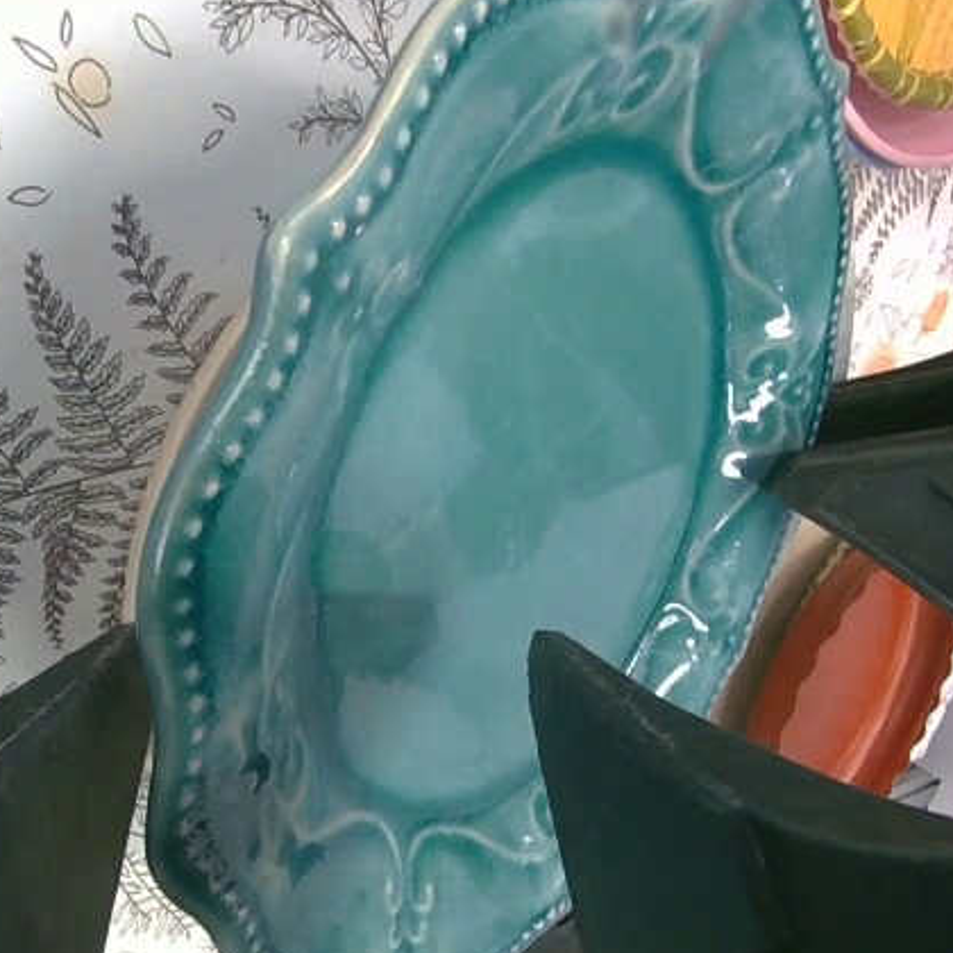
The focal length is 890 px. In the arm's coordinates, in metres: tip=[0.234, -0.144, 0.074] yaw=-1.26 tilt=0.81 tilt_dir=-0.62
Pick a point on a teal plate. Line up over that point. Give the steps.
Teal plate: pixel (550, 305)
Where the gripper would land: (321, 635)
Offset right in the picture ≈ 0.057 m
Offset up in the picture ≈ 0.049 m
Picture right, in the arm's axes = (cos(yaw), sin(yaw)) = (cos(-1.26), sin(-1.26)) = (0.306, -0.952)
Picture up, in the arm's axes = (-sin(yaw), cos(yaw)) = (0.952, 0.306)
Move = offset right × picture right + offset up × picture up = 0.057 × (0.306, -0.952) + 0.049 × (0.952, 0.306) = (0.064, -0.039) m
New position = tip + move = (0.234, -0.144) + (0.064, -0.039) = (0.298, -0.183) m
Length of the move = √(0.064² + (-0.039)²) = 0.075 m
Lined up to begin with (within 0.02 m)? 0.075 ≥ 0.02, so no
